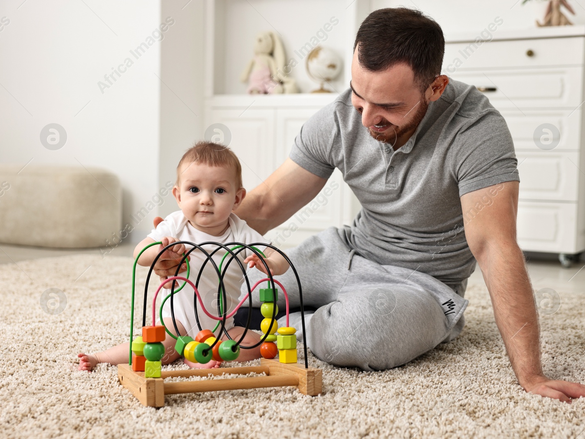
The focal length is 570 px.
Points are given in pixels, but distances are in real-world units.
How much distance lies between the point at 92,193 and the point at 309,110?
3.64 feet

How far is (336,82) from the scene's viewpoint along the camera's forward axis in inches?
119

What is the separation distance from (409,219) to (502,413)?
17.5 inches

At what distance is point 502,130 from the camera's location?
3.37ft

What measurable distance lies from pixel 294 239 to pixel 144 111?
0.97 m

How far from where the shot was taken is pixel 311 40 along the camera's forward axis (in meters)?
3.08

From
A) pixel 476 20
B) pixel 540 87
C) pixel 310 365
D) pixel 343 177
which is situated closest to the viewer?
pixel 310 365

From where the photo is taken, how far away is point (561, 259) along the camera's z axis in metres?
2.39

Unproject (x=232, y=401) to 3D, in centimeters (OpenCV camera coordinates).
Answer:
(-9, 26, 83)

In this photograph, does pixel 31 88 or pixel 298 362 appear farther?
pixel 31 88

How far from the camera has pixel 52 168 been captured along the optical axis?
275 centimetres

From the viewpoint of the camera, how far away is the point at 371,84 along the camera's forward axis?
0.99m

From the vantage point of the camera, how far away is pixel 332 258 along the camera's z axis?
1258mm

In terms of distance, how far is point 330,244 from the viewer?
129cm

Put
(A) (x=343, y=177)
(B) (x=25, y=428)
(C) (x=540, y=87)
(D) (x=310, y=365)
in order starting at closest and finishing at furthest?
(B) (x=25, y=428)
(D) (x=310, y=365)
(A) (x=343, y=177)
(C) (x=540, y=87)

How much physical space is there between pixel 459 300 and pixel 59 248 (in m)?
2.13

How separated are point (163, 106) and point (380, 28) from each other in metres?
1.97

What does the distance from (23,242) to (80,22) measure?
1139mm

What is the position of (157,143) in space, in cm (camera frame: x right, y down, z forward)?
(-66, -37, 280)

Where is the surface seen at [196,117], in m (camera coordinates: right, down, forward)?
(-0.51, -0.54, 3.04)

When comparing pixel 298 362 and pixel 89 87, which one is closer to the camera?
pixel 298 362

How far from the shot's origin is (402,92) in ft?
3.26

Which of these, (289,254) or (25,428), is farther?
(289,254)
